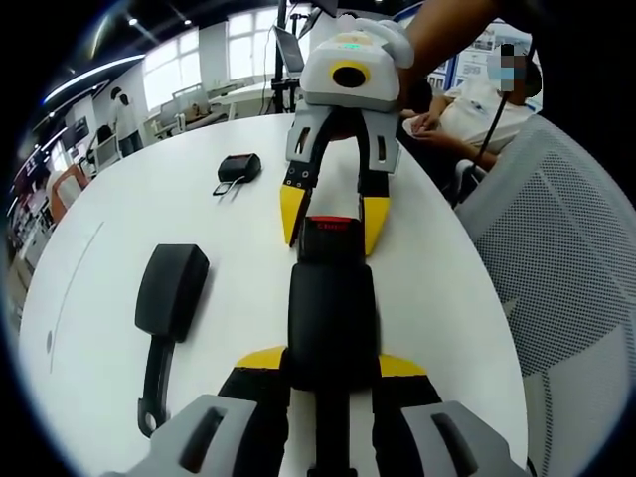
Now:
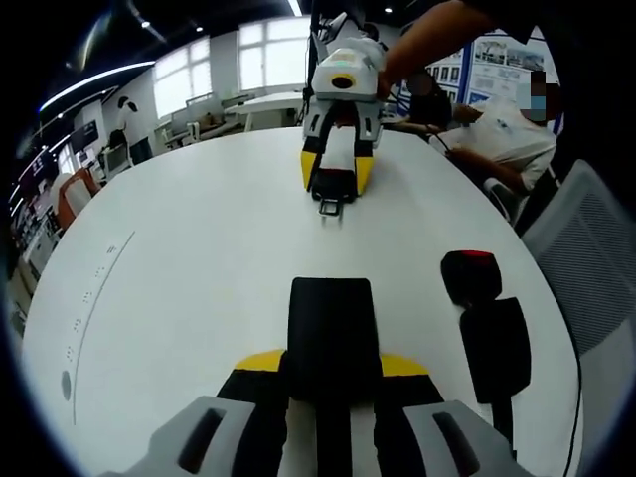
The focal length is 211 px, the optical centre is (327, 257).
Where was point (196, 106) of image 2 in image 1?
[183, 98]
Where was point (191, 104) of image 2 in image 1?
[178, 96]
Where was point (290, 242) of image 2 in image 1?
[186, 221]
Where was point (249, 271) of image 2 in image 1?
[155, 244]
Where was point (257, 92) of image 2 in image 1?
[246, 82]
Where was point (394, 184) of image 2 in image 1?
hidden
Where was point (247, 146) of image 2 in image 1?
[200, 140]
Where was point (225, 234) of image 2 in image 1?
[151, 218]
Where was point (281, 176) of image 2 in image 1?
[209, 166]
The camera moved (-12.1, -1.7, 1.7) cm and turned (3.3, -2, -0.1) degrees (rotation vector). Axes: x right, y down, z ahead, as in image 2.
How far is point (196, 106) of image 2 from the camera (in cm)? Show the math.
Same point in image 1: (183, 98)
Lens distortion: too large to triangulate
Depth by eye: about 210.3 cm
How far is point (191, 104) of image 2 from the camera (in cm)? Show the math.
Same point in image 1: (178, 96)
Lens distortion: too large to triangulate
Depth by eye: about 205.2 cm
